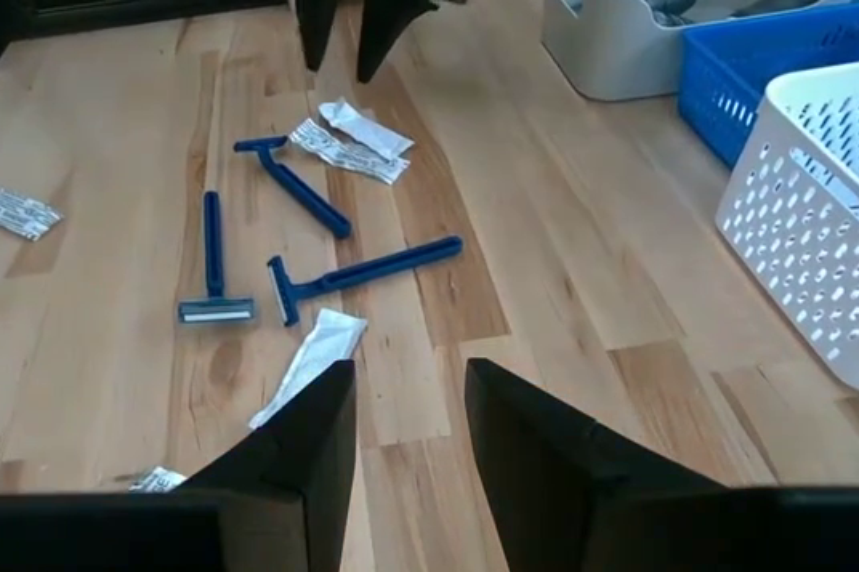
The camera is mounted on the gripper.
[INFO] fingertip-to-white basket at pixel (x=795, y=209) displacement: 7.6 inches right, 0.2 inches up and 5.8 inches forward
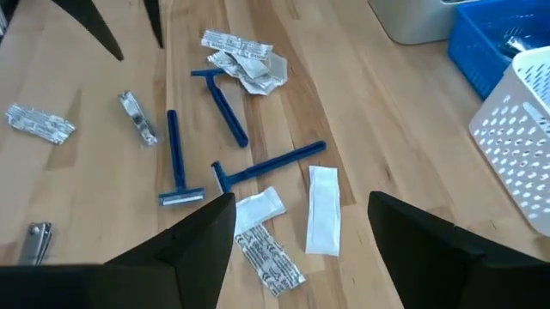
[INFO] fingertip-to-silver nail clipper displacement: 8.6 inches left, 3.6 inches down and 4.0 inches forward
